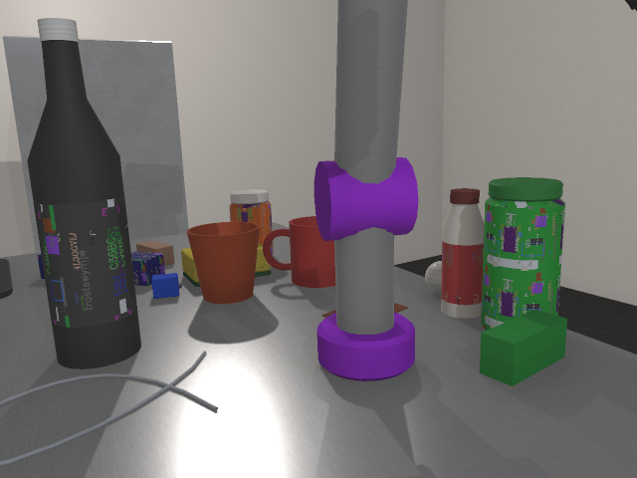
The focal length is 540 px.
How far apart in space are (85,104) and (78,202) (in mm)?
87

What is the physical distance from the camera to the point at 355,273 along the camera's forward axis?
1.444 ft

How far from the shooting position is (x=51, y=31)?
0.444m

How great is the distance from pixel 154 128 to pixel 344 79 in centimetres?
127.7

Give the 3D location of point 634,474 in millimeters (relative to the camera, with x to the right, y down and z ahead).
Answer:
(188, 140, 319)

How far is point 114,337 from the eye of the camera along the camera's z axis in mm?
490

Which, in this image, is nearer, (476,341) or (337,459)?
(337,459)

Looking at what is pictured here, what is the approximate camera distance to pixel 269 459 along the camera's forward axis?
34.5 cm

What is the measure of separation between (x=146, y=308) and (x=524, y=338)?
0.425 metres

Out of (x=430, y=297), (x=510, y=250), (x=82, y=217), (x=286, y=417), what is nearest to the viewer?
(x=286, y=417)

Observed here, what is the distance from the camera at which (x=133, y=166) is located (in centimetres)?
154.7

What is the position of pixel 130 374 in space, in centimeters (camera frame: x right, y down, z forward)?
(-16.2, 11.7, 46.3)

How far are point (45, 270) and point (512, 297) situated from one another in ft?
1.383

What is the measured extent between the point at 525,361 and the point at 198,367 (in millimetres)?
277

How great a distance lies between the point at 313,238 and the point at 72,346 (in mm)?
308

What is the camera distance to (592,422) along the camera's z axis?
37.3cm

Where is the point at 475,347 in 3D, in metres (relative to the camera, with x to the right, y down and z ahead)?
(0.146, 0.101, 0.502)

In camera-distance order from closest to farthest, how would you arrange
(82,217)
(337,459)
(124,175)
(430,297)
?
1. (337,459)
2. (82,217)
3. (430,297)
4. (124,175)

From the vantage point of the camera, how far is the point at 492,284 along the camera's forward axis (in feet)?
1.667

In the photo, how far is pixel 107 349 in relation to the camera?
1.598 ft

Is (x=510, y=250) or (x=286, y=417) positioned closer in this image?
(x=286, y=417)

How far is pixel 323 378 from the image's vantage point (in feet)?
1.477
